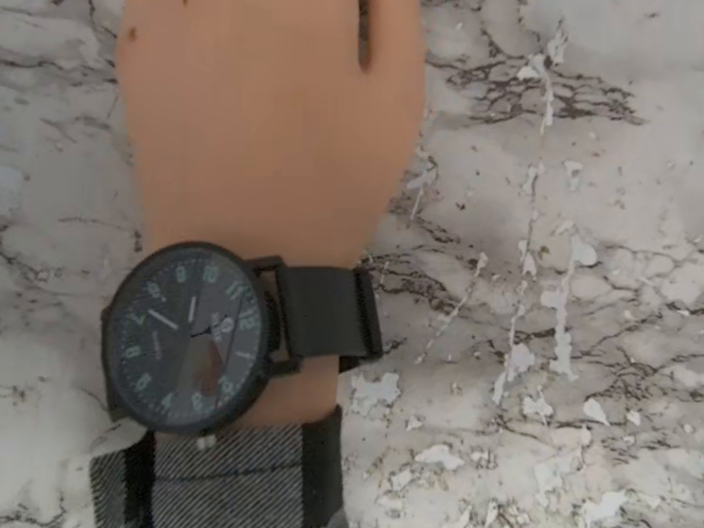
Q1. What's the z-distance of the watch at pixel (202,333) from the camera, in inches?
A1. 5.6 in

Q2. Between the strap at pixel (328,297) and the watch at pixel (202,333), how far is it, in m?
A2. 0.031 m

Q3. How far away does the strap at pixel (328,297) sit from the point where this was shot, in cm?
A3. 15.4 cm

